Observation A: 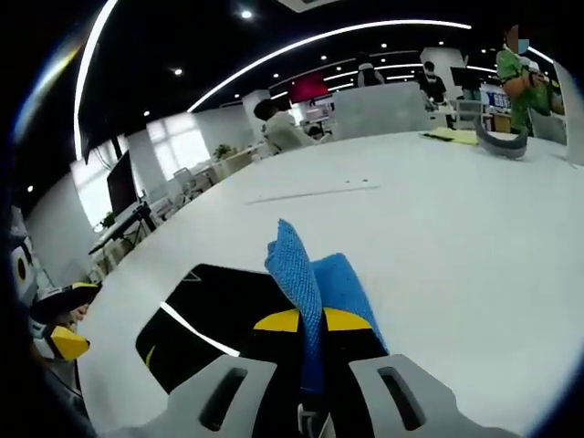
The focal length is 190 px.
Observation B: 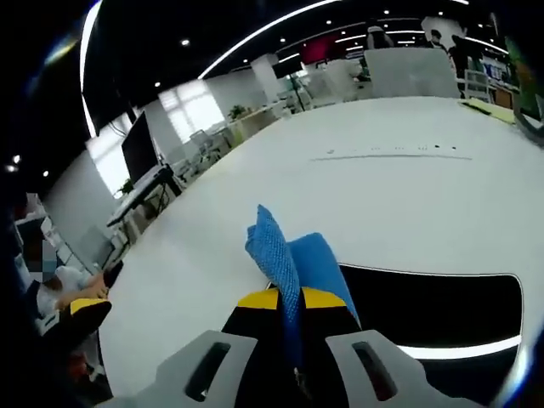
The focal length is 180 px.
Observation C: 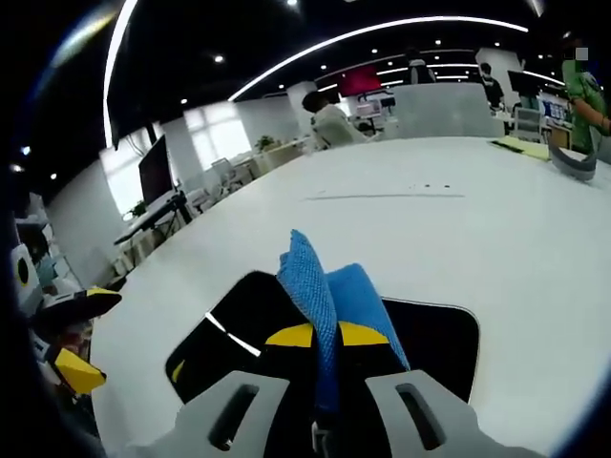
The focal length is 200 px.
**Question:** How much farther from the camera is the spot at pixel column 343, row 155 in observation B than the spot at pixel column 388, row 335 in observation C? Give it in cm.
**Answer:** 18.9 cm

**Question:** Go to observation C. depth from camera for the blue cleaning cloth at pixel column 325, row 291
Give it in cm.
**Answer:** 11.1 cm

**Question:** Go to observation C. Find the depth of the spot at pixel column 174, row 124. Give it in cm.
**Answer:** 313.3 cm

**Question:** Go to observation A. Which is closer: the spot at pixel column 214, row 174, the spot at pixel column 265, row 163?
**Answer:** The spot at pixel column 265, row 163

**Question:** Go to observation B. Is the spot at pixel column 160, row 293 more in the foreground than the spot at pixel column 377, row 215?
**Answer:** No

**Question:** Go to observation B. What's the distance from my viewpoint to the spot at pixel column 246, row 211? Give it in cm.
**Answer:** 26.9 cm

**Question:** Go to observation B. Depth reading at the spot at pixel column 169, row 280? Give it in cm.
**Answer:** 20.8 cm

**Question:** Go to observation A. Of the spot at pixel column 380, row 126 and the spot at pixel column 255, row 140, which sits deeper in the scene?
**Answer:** The spot at pixel column 255, row 140

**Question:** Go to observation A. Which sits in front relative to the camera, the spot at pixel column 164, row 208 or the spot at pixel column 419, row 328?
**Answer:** The spot at pixel column 419, row 328

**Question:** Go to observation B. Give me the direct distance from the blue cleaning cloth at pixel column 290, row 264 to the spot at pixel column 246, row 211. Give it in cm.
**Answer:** 17.4 cm

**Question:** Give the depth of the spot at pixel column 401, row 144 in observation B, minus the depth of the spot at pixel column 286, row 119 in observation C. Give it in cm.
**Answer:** -506.8 cm

